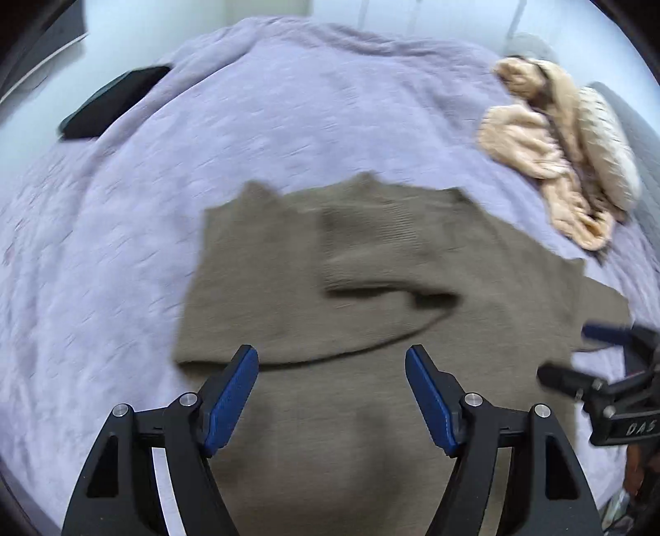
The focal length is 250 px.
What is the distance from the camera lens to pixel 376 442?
0.533 ft

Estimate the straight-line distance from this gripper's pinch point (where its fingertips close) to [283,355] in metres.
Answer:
0.071

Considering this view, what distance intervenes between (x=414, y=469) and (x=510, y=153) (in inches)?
21.59

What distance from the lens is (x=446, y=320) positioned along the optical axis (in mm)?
224

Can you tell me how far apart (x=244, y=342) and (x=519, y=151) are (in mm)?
586

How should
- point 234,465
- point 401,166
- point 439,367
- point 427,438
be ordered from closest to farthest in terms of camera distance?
1. point 234,465
2. point 427,438
3. point 439,367
4. point 401,166

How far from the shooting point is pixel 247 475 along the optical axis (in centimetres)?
13.9

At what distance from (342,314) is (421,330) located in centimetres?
7.3

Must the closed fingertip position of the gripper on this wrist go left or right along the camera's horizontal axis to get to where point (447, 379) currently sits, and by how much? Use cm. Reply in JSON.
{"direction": "right", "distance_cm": 4.5}

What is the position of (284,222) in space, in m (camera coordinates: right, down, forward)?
(-0.045, -0.057, 0.244)

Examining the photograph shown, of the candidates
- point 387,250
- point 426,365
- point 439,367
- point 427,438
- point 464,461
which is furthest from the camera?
point 387,250

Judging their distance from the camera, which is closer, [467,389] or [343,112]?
[467,389]

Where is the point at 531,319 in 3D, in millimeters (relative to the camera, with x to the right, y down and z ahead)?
(247, 49, 241)

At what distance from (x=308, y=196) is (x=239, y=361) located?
0.673 ft

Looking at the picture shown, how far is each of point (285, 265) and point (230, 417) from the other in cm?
15.8

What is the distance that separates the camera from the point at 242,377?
0.316 ft

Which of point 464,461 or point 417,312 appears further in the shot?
point 417,312

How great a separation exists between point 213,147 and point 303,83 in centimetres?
27.4

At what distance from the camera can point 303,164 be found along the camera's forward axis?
0.289 m

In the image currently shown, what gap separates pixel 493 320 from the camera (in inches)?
9.15

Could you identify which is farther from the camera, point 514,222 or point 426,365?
point 514,222

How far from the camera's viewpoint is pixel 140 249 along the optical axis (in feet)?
0.690

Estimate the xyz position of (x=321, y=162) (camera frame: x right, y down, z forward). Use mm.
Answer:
(-11, -147, 295)

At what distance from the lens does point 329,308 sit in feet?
0.697

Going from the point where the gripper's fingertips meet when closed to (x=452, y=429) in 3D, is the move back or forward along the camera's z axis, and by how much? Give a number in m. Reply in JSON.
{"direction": "back", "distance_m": 0.067}

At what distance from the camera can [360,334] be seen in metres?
0.206

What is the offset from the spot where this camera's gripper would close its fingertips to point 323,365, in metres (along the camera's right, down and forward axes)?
(-0.006, 0.032, 0.060)
